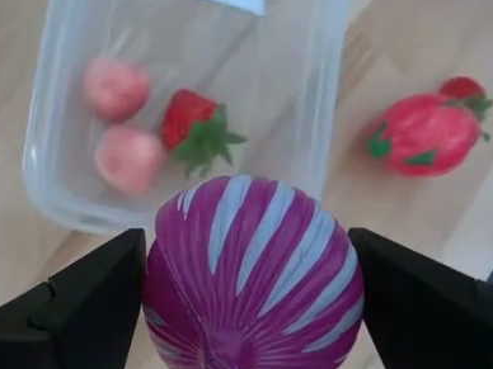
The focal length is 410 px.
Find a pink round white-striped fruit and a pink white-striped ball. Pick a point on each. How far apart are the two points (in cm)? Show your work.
Pink round white-striped fruit: pixel (131, 155), depth ≈ 18.3 cm
Pink white-striped ball: pixel (253, 299), depth ≈ 8.2 cm
Gap in the image plane ≈ 5.6 cm
Depth gap = 18.3 - 8.2 = 10.1 cm
Straight-line distance = sqrt(gap in the image plane^2 + depth gap^2) = sqrt(5.6^2 + 10.1^2) = 11.5 cm
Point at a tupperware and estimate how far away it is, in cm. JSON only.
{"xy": [222, 17], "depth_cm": 22.5}
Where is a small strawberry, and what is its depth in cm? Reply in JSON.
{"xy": [197, 136], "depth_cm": 19.4}
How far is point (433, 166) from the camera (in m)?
0.214
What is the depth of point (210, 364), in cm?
8.5
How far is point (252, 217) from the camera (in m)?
0.087
